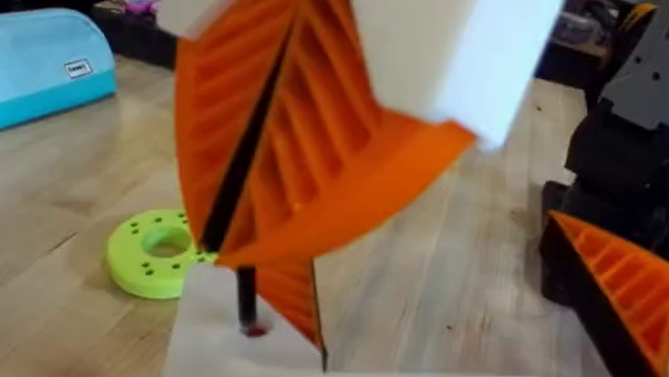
point x=88, y=117 depth from viewpoint: 55cm
excess range of point x=90, y=95 relative to point x=612, y=172: 17cm
more remote of point x=550, y=13 and point x=386, y=334: point x=386, y=334
